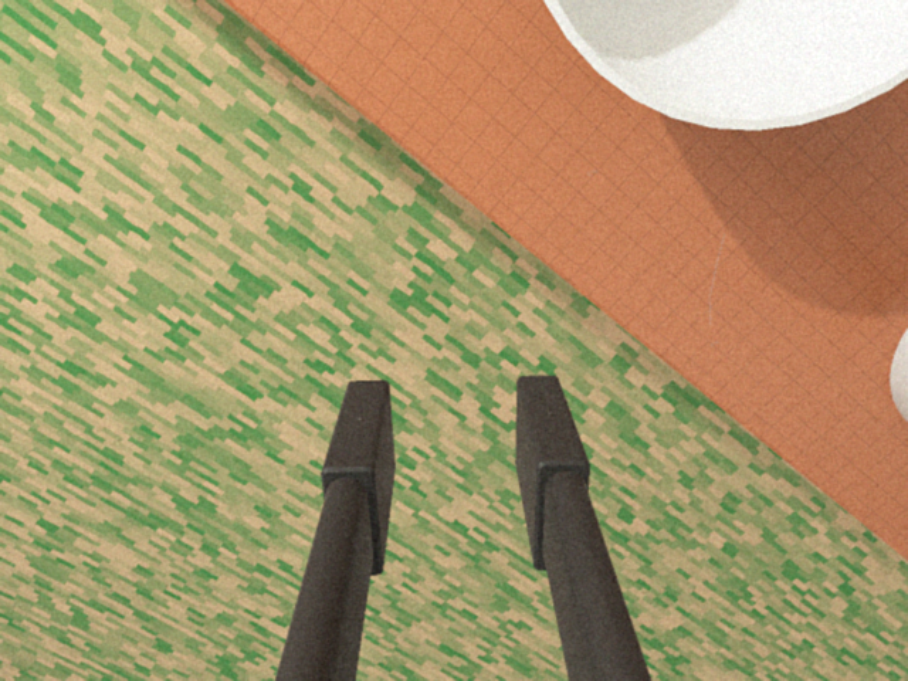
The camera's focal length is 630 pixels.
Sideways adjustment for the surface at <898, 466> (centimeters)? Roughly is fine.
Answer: Should be 23 centimeters to the right.
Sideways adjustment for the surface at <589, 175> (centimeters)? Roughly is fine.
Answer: Should be 6 centimeters to the right.
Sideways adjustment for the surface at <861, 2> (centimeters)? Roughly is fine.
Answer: Should be 14 centimeters to the right.
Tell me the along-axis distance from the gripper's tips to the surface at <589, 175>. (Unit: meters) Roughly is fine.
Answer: That'd be 0.16 meters.
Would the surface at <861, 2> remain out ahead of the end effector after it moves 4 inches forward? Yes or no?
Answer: Yes.
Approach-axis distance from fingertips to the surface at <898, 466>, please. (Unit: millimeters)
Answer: 156 millimeters more.
